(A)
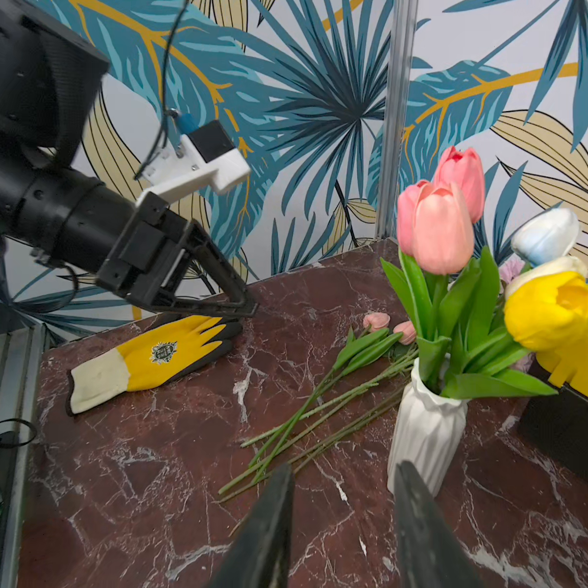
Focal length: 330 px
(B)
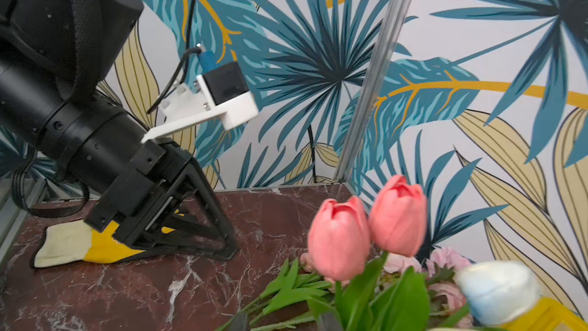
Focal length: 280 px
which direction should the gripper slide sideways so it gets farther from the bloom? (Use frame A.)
Left.
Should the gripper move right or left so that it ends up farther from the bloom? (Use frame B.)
Left.
